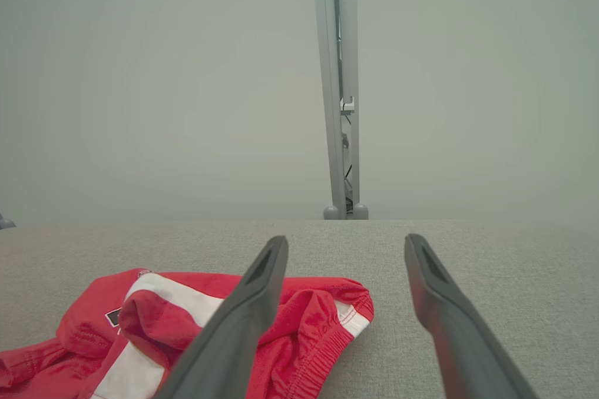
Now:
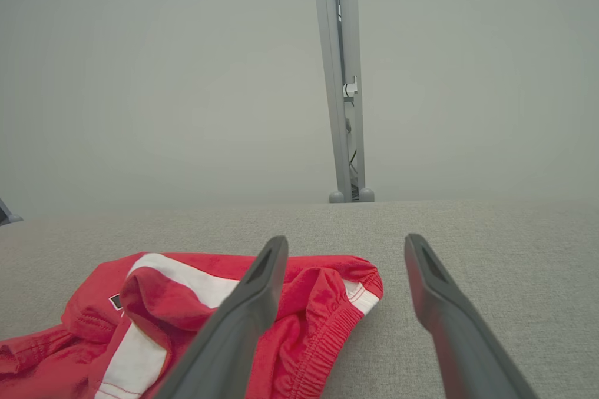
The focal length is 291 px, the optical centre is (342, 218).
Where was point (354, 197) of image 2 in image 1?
[349, 211]
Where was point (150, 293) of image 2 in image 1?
[147, 316]
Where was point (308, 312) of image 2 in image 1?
[300, 334]
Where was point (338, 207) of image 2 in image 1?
[332, 224]
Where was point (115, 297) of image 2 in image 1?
[112, 313]
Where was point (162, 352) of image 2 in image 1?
[160, 370]
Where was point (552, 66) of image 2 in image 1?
[542, 92]
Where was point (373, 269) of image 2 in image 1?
[365, 291]
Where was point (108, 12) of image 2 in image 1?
[112, 25]
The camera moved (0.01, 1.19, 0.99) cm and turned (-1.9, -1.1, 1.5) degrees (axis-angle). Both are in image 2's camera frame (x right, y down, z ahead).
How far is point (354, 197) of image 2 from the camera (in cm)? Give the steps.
In image 1: (349, 211)
Lens distortion: small
With the camera's turn undone = (349, 211) rotated by (1.9, 1.1, -1.5) degrees = (354, 201)
Disparity in y = 201 − 197 = 4 px, too small to triangulate
Depth ≈ 78.3 cm
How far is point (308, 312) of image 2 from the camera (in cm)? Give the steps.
In image 1: (300, 334)
Lens distortion: small
With the camera's turn undone = (300, 334) rotated by (1.9, 1.1, -1.5) degrees = (309, 324)
Disparity in y = 324 − 312 = 12 px
Pixels from centre = 324 − 218 = 106 px
Depth = (focal length × move down − pixels from centre × move ahead) / disparity = (291 × 1.19 − 106 × 0.99) / 12 = (346.29 − 104.94) / 12 = 241.35 / 12 = 20.1 cm
